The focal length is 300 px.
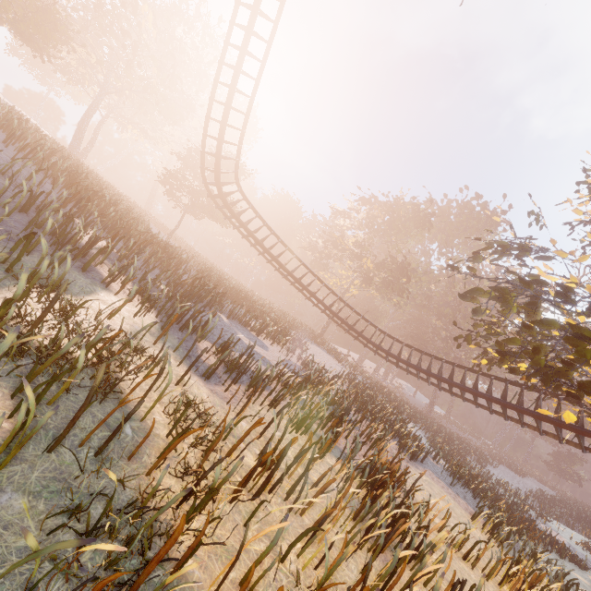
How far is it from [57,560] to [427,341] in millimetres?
55442

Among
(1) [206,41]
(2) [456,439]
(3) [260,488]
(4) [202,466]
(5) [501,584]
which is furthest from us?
(2) [456,439]

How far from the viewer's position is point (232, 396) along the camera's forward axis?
749 cm

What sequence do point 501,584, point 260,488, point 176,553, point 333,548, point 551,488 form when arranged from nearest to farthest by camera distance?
point 176,553 → point 260,488 → point 333,548 → point 501,584 → point 551,488

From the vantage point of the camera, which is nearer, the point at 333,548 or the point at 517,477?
the point at 333,548

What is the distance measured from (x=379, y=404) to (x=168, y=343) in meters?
17.6

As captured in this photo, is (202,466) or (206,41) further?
(206,41)

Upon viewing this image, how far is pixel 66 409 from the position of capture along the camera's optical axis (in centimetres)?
416

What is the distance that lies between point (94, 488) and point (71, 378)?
1437mm

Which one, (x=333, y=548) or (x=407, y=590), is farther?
(x=333, y=548)

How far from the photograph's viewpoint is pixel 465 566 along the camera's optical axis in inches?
346

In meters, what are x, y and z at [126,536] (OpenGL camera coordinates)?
(-1.79, -2.57, -3.14)

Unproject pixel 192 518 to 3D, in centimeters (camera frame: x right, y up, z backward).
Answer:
(-137, -297, -393)

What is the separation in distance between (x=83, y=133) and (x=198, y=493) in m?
39.8

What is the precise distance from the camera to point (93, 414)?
441 centimetres

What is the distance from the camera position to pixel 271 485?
19.4 feet

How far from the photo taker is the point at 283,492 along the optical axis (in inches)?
237

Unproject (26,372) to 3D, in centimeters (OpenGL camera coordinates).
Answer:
(-381, -109, -419)

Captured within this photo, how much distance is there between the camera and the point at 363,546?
606cm

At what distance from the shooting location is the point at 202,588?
340cm

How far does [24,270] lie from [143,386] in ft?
9.18

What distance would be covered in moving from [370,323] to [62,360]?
2333 centimetres

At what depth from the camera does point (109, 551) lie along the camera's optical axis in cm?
298
